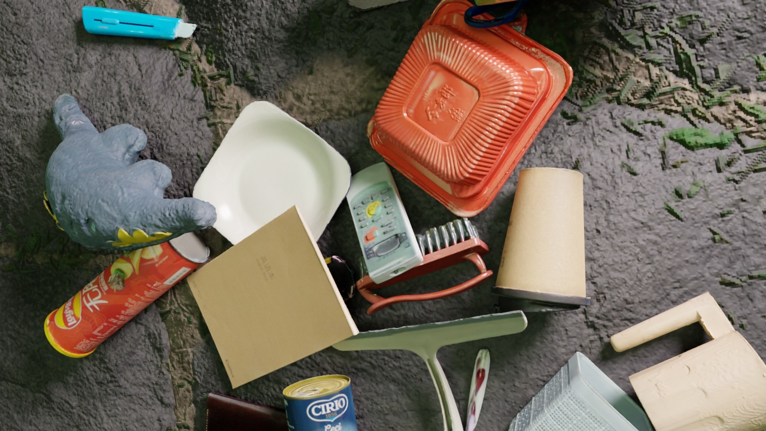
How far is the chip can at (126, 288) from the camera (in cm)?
67.4
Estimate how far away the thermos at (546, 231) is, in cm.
53.6
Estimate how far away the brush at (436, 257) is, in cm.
57.9
